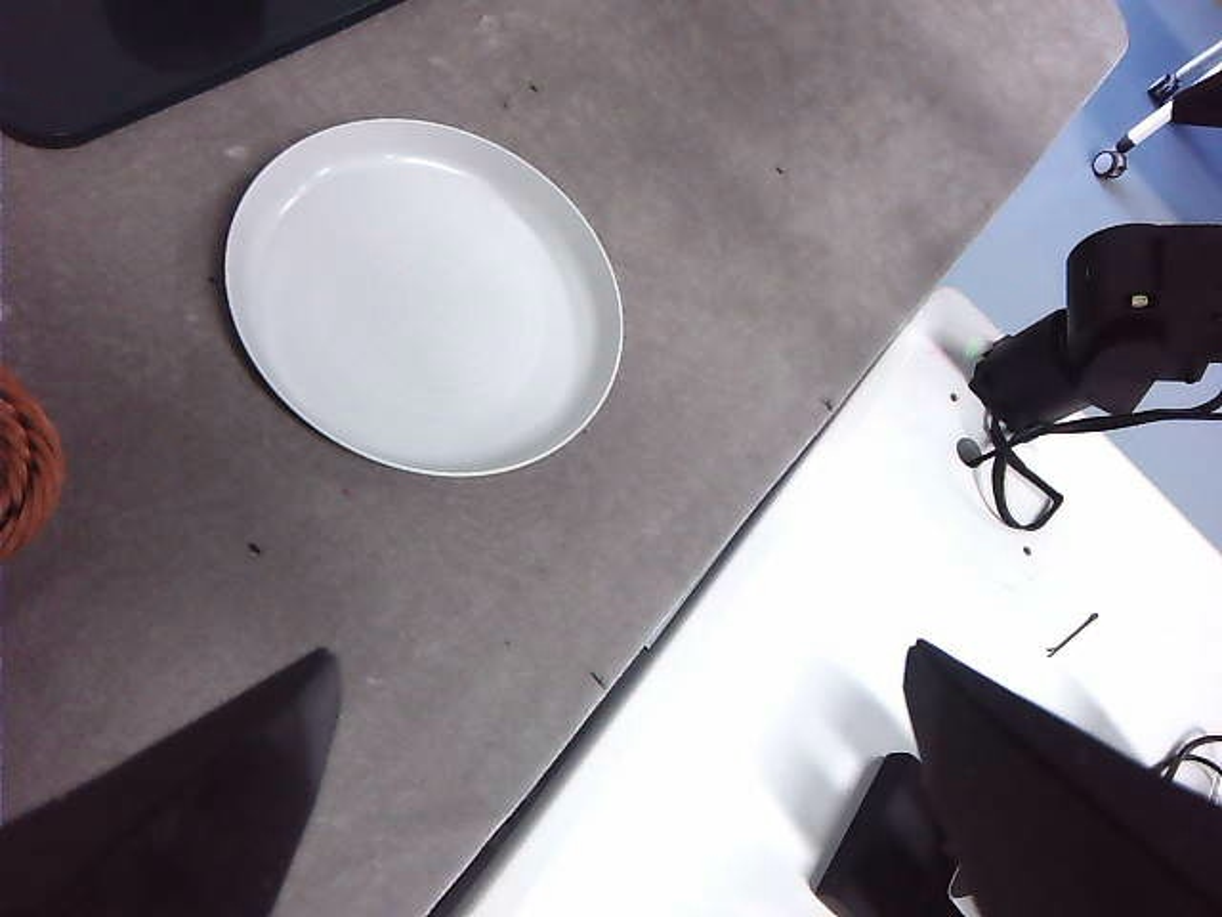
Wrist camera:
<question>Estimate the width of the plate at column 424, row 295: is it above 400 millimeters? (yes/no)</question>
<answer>no</answer>
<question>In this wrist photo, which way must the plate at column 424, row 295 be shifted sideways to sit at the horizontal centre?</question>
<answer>right</answer>
